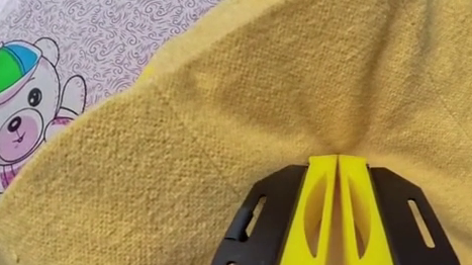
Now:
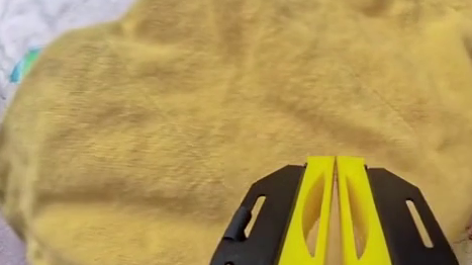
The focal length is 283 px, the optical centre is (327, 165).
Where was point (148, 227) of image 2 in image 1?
out of view
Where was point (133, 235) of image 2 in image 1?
out of view
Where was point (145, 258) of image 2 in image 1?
out of view
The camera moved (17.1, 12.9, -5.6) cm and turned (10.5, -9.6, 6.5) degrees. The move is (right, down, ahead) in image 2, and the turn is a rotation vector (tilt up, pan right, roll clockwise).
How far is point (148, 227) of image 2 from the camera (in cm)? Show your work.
Match in image 1: out of view, so can't triangulate
Depth: about 19.7 cm
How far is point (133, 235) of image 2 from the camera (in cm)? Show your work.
Match in image 1: out of view, so can't triangulate
Depth: about 19.3 cm
